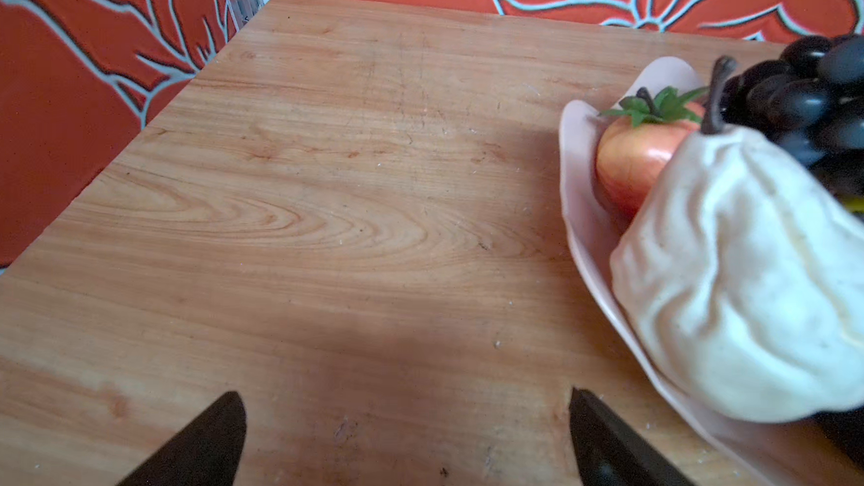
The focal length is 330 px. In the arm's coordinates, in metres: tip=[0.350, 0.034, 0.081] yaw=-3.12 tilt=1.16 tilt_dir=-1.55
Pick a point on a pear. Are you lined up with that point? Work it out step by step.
Pear: pixel (740, 257)
Going straight down, the gripper lands at: (400, 445)
Error right in the image ≈ 0.092 m
Error up in the image ≈ 0.028 m
Image right, in the arm's axes = (cos(yaw), sin(yaw)) = (cos(-3.12), sin(-3.12)) = (-1.000, -0.022)
Image up, in the arm's axes = (-sin(yaw), cos(yaw)) = (0.022, -1.000)
Move = error right · image right + error up · image up = 0.092 · (-1.000, -0.022) + 0.028 · (0.022, -1.000) = (-0.091, -0.030) m
Goal = tip + move = (0.350, 0.034) + (-0.091, -0.030) = (0.259, 0.004) m
Length of the move = √((-0.091)² + (-0.030)²) = 0.096 m
Lined up (within 0.02 m)? 0.096 ≥ 0.02, so no
